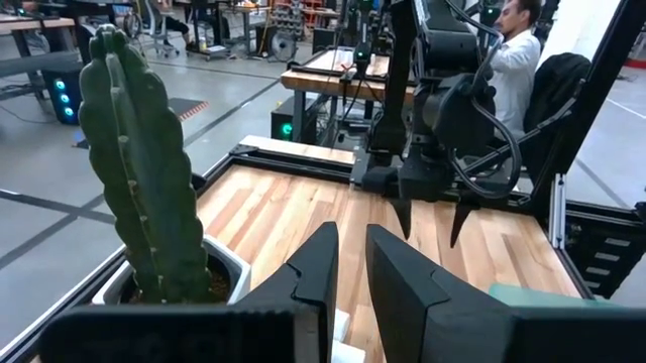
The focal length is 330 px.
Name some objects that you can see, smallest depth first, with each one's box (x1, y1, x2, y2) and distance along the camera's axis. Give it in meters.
- green cactus: [79, 24, 217, 304]; 0.225 m
- white plant pot: [92, 235, 251, 305]; 0.351 m
- wooden workbench: [198, 136, 578, 363]; 0.658 m
- wooden workbench: [281, 50, 414, 104]; 1.789 m
- black office chair: [521, 52, 591, 184]; 1.828 m
- black computer tower: [271, 97, 318, 144]; 2.301 m
- black computer tower: [41, 62, 83, 125]; 2.929 m
- black office chair: [140, 1, 180, 57]; 5.473 m
- black computer tower: [255, 23, 278, 56]; 5.813 m

